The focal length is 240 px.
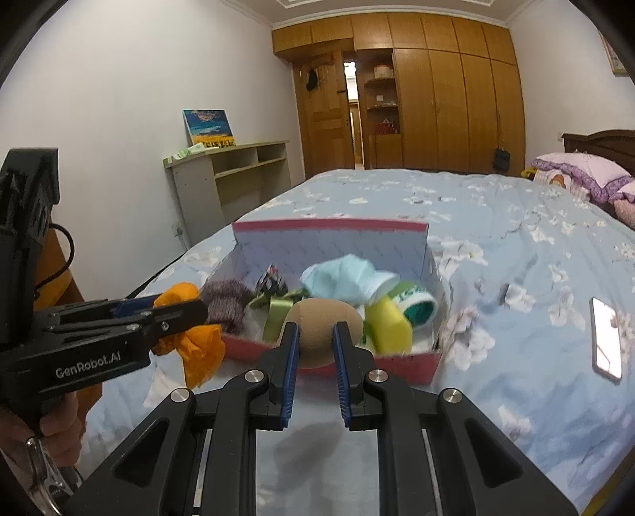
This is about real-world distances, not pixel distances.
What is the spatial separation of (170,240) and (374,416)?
172.8 cm

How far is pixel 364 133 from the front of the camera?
2.96 m

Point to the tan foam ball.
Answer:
[324,322]

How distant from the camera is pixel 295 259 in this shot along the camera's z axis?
36.0 centimetres

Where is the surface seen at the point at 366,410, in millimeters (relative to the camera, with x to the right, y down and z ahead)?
(16, 46, 67)

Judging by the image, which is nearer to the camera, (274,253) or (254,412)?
(254,412)

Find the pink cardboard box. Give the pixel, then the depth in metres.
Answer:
(397, 367), 0.187 metres

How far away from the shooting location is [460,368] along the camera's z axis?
19.0 cm

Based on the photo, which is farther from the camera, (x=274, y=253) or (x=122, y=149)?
(x=122, y=149)

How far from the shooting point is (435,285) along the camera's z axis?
0.25 metres

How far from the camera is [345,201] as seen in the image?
0.72 meters

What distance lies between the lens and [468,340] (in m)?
0.21

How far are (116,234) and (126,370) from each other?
1457 mm

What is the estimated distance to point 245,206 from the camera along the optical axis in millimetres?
2200

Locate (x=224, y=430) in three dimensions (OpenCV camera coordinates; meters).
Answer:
(-0.025, 0.044, 0.051)

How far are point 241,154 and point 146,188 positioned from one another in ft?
2.54

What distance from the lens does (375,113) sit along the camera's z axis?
9.093 feet

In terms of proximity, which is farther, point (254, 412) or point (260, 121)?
point (260, 121)

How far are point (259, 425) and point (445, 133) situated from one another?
3.10m
